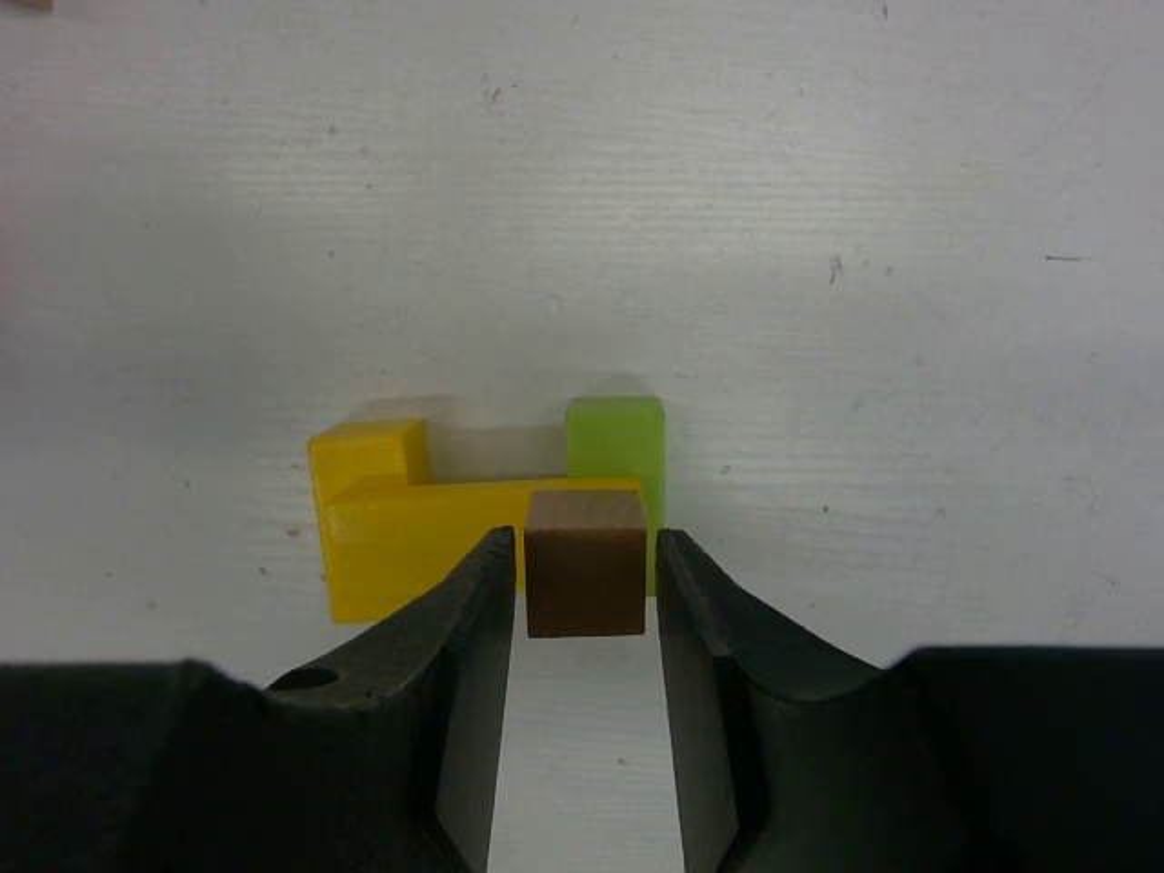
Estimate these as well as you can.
- The yellow block @ (410, 519) doesn't move. Which way, right or left, does the brown cube @ (586, 579) need to travel in the image to reach it? Format: JSON
- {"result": "left"}
- The green block @ (615, 437): which way does the yellow block @ (410, 519) have to move to get there, right or left? Format: JSON
- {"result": "right"}
- In the image, should the green block @ (615, 437) move up or down to reach the brown cube @ (586, 579)? Format: JSON
- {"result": "down"}
- Hey, can you tell me if the brown cube @ (586, 579) is wider than 40 mm? Format: JSON
- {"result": false}
